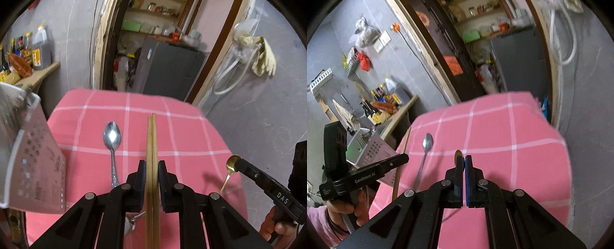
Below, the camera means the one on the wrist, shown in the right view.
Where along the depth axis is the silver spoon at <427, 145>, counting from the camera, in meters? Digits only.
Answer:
0.308
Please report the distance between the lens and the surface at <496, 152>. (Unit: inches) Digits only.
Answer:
8.0
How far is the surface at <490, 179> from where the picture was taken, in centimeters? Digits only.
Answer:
17.5
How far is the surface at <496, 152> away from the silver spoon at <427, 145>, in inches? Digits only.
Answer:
7.3
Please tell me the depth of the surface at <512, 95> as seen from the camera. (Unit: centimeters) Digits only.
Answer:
28.0
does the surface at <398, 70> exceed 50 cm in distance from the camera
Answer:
Yes.
